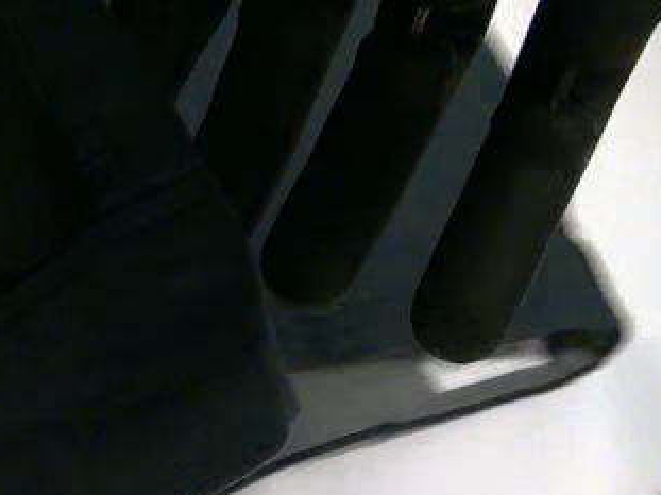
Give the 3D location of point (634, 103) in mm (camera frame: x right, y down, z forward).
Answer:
(181, -86, 552)

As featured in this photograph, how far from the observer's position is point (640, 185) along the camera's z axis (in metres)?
0.496

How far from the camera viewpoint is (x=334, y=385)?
274mm

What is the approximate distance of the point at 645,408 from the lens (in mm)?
386

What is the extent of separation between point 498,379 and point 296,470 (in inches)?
4.33

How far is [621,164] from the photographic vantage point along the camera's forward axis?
0.495 metres

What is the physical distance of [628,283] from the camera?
1.421ft

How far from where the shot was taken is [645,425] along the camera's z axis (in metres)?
0.379

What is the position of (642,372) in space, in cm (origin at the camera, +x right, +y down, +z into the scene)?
(13.9, 5.8, 39.8)

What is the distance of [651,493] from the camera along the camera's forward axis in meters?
0.357

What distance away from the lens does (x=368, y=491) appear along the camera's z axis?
0.264 metres

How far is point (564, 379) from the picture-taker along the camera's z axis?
0.358 meters

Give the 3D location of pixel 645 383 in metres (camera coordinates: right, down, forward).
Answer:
(0.139, 0.062, 0.395)
